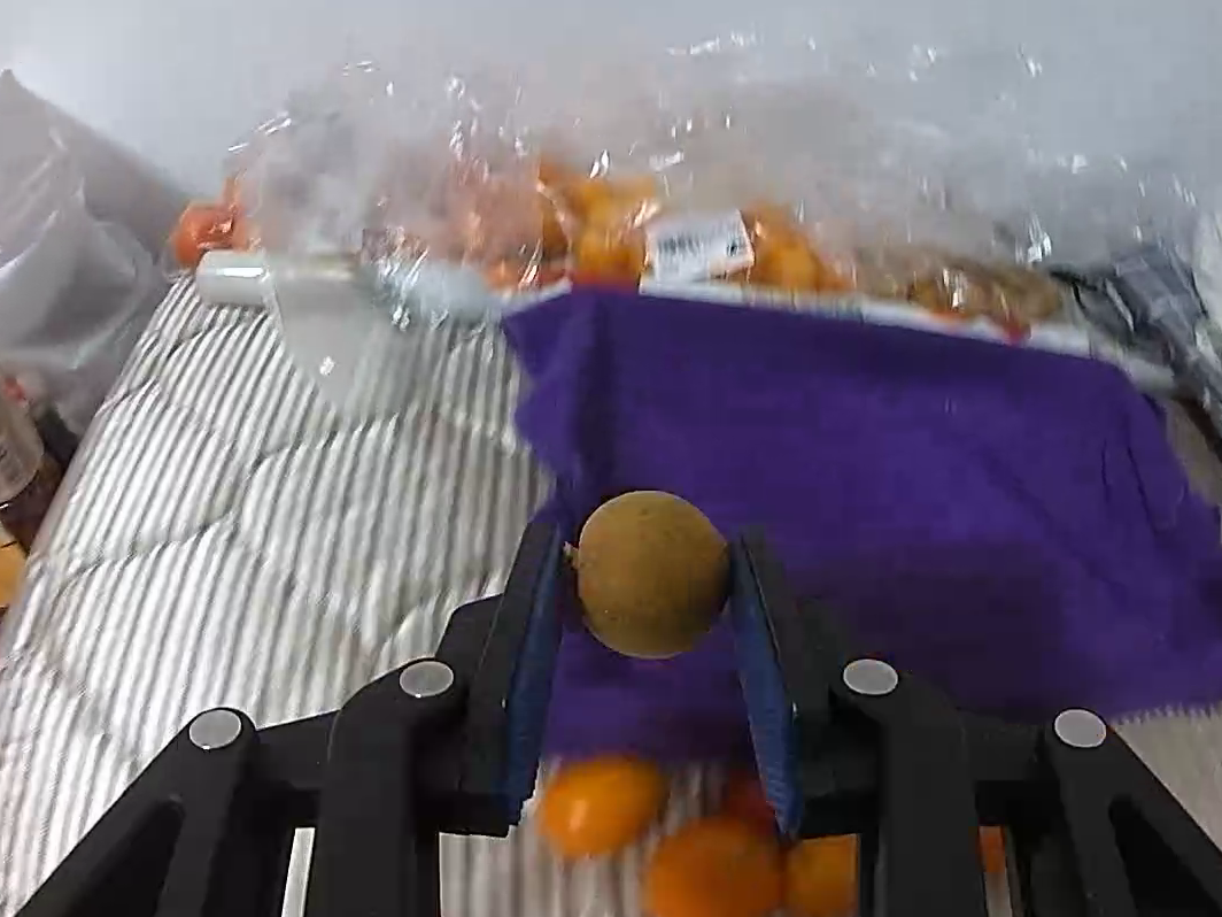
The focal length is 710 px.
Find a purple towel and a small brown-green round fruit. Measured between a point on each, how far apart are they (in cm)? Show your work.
Purple towel: pixel (997, 518), depth ≈ 30.5 cm
Small brown-green round fruit: pixel (652, 560), depth ≈ 10.9 cm
Offset in the image plane ≈ 17.4 cm
Depth offset = 30.5 − 10.9 = 19.6 cm
Distance = √(offset in the image plane² + depth offset²) = √(17.4² + 19.6²) = 26.2 cm
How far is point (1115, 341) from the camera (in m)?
0.402
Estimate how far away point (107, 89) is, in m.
0.387
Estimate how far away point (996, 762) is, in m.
0.064
